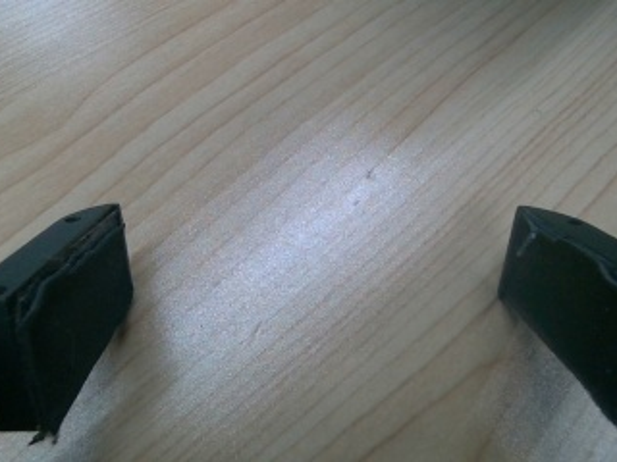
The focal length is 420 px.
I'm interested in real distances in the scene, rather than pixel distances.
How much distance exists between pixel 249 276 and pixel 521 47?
0.376ft

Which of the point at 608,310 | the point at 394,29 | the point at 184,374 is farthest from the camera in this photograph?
the point at 394,29

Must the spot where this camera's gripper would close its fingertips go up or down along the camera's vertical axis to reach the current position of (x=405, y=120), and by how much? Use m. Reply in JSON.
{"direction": "up", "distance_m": 0.034}

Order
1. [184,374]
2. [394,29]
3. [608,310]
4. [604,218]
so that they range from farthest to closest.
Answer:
[394,29]
[604,218]
[184,374]
[608,310]

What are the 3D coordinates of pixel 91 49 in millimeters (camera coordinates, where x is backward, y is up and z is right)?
(-127, 57, -68)

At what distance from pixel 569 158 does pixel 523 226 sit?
5.6 centimetres

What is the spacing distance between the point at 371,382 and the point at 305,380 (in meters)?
0.015

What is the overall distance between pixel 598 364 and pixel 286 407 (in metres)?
0.058

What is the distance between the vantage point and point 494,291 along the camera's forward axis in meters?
0.104

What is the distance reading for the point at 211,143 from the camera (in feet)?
0.379

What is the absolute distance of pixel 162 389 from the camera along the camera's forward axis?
9.0 centimetres

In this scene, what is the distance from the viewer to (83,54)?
0.413 feet

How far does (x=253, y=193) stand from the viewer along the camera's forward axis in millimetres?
110

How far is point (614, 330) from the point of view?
0.209 ft

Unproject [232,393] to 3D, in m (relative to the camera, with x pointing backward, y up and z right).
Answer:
(-0.090, -0.035, -0.017)

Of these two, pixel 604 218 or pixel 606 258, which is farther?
pixel 604 218

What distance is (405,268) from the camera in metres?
0.104

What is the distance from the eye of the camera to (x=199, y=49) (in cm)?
12.9

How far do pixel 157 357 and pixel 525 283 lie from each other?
3.11 inches

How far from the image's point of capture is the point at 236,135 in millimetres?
117

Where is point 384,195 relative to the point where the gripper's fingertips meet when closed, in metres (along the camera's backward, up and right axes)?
(0.000, 0.011, 0.015)

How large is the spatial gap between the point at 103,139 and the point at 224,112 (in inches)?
1.37

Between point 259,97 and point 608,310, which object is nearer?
point 608,310

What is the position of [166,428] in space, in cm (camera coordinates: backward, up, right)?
(-8.7, -4.2, -3.0)

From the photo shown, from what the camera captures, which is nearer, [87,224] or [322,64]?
[87,224]

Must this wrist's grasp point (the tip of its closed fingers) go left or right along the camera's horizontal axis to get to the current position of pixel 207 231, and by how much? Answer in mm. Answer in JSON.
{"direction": "left", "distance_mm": 30}

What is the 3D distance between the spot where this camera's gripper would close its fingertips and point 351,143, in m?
0.028
